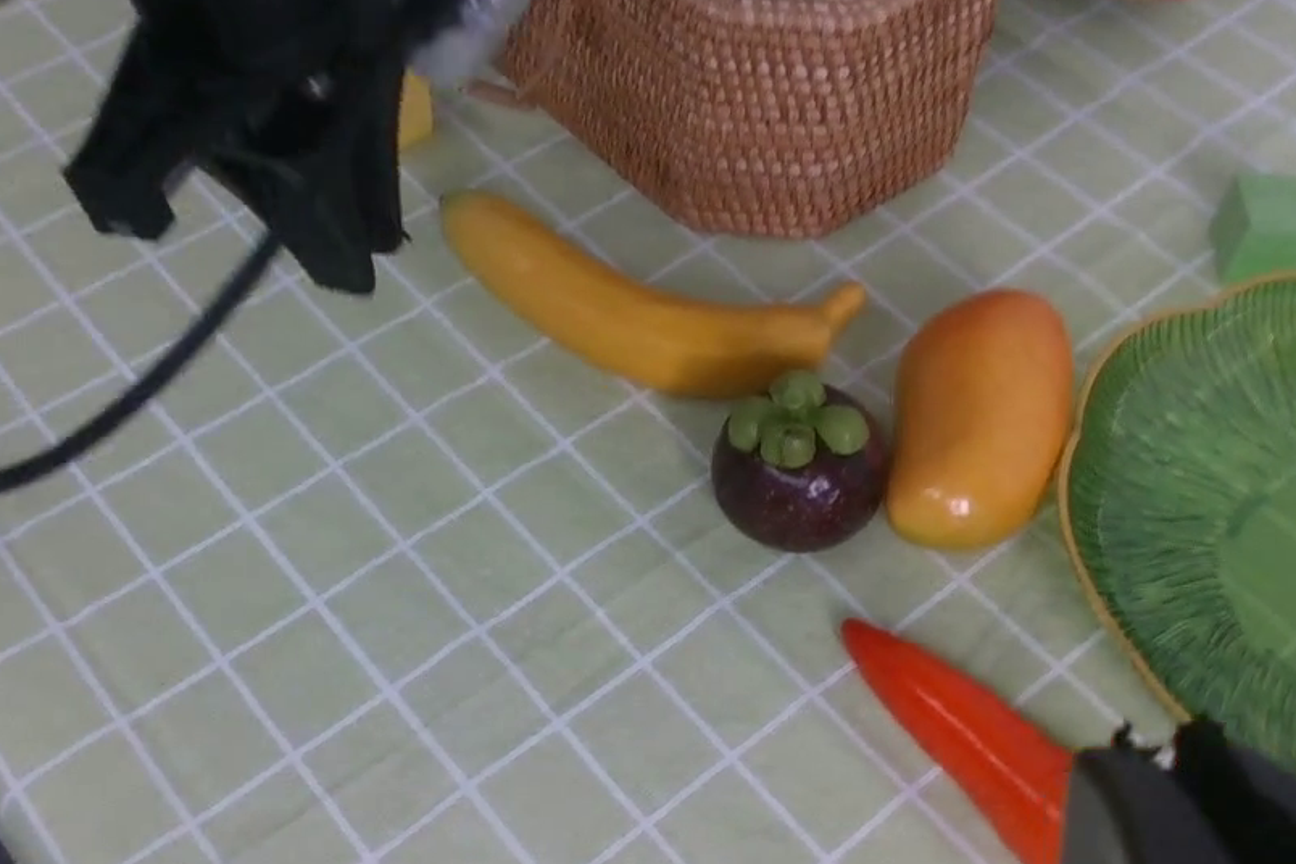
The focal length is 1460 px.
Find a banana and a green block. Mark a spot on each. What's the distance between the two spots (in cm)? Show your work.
Banana: pixel (695, 348), depth ≈ 57.4 cm
Green block: pixel (1269, 231), depth ≈ 62.6 cm
Gap in the image plane ≈ 25.4 cm
Depth gap = 62.6 − 57.4 = 5.2 cm
Distance = √(gap in the image plane² + depth gap²) = √(25.4² + 5.2²) = 25.9 cm
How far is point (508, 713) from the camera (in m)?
0.520
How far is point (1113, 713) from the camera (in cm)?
52.8
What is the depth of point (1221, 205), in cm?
68.4
